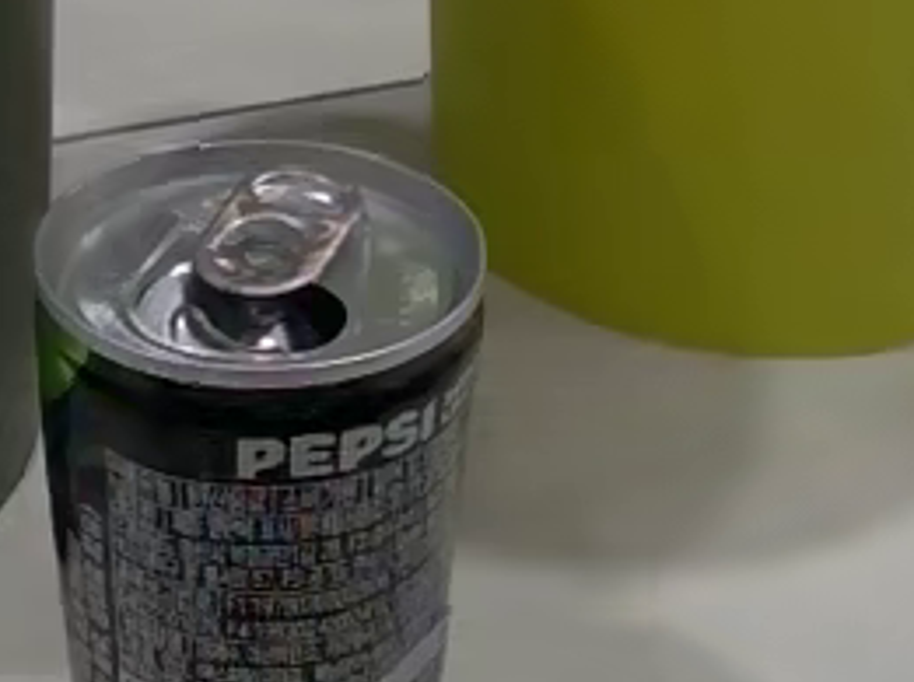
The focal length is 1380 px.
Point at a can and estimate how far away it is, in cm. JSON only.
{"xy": [253, 424], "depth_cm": 14.3}
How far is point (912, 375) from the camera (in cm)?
32.3
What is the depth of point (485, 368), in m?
0.317
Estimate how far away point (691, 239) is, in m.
0.310
